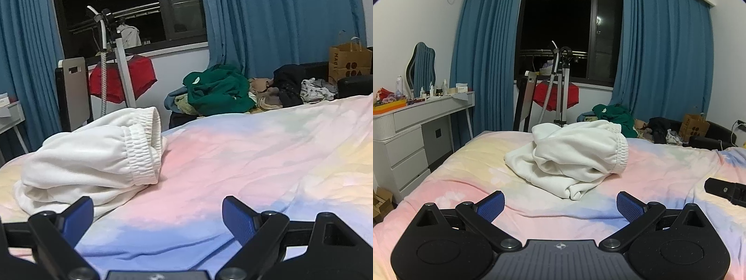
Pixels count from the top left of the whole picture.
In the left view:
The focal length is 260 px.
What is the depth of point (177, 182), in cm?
51.7
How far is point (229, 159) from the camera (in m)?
0.54
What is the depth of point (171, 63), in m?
1.84
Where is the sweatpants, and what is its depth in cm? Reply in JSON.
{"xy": [90, 163], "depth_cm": 43.7}
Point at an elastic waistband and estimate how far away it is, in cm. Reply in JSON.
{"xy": [144, 150], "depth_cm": 46.9}
